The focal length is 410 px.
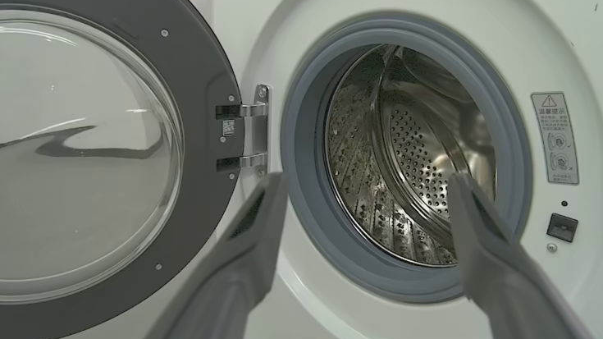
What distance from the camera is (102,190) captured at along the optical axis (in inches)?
18.52

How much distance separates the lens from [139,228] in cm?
52.0

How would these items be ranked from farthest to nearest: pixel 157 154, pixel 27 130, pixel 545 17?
1. pixel 157 154
2. pixel 27 130
3. pixel 545 17

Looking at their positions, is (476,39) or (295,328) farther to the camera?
(295,328)

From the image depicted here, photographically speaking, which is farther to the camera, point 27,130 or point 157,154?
point 157,154

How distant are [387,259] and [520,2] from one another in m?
0.364

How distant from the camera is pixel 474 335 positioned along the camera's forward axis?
0.429 m

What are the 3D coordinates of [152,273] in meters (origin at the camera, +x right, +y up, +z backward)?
(-0.186, -0.128, -0.552)

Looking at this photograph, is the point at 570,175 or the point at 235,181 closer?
the point at 570,175

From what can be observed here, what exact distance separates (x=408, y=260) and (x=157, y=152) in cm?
34.3

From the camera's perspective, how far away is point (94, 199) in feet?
1.549

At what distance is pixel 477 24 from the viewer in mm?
337

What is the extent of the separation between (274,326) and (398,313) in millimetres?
226

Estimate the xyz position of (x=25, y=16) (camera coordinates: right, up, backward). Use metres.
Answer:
(-0.257, 0.142, -0.386)

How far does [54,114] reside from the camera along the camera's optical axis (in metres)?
0.416

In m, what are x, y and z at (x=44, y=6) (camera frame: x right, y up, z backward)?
(-0.244, 0.155, -0.391)

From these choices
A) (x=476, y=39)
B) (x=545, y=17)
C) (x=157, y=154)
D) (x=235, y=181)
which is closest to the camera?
(x=545, y=17)

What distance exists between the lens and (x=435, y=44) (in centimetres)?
36.8

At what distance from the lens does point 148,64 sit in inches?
18.06

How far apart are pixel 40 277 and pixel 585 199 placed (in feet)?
1.796

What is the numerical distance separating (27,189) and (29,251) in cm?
7.2

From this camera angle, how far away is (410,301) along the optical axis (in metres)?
0.478

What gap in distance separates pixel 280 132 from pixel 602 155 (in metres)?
0.376
